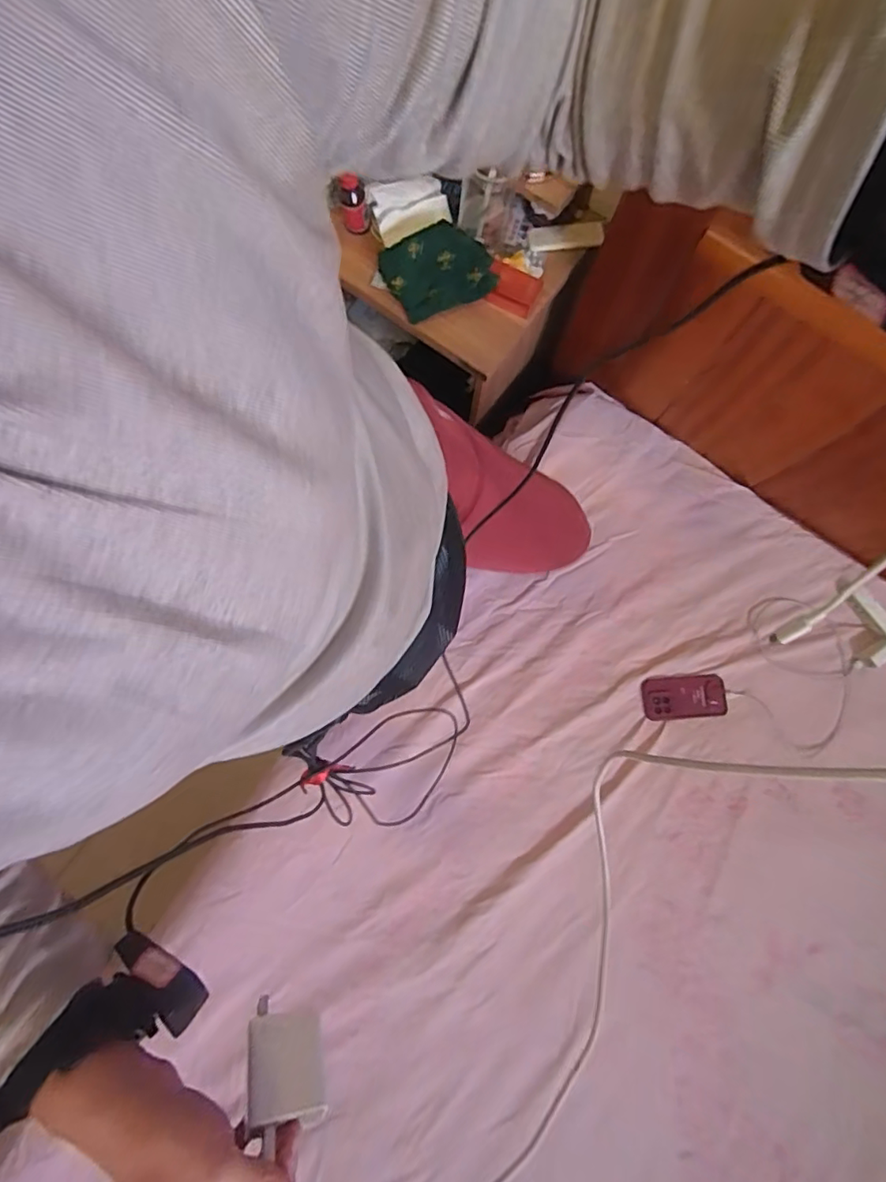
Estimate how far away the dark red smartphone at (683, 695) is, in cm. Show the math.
Opposite edges: (641, 700), (726, 693)
Real size across the view ≈ 15.8 cm
Size in pixels = √((726 - 641)² + (700 - 693)²) = 85 px
Focal length ≈ 540 px
Distance from the camera = focal length · real size / size in pixels = 540 · 15.8 / 85 = 100.4 cm
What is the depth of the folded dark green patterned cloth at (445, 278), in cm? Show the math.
Opposite edges: (390, 293), (485, 247)
Real size across the view ≈ 17.3 cm
Size in pixels = √((485 - 390)² + (293 - 247)²) = 106 px
Distance from the camera = focal length · real size / size in pixels = 540 · 17.3 / 106 = 88.1 cm
